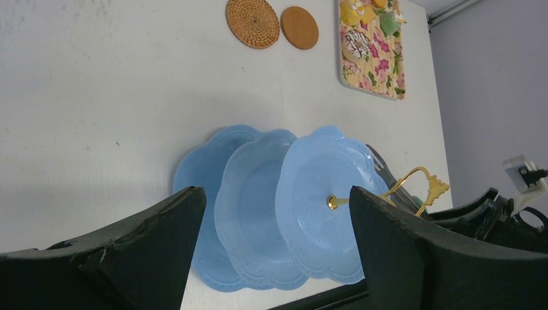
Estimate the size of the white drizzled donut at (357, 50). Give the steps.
Actual size ≈ 7.2 cm
Opposite edges: (356, 30), (356, 62)
Apparent size = 62 - 30 = 32 px
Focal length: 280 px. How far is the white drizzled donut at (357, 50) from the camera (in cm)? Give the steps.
Distance from the camera = focal length · actual size / apparent size = 280 · 7.2 / 32 = 63.0 cm
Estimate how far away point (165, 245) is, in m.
0.10
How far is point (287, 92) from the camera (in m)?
0.52
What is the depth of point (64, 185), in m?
0.33
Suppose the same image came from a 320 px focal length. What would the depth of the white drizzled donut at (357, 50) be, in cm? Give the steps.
Distance from the camera = focal length · actual size / apparent size = 320 · 7.2 / 32 = 72.0 cm
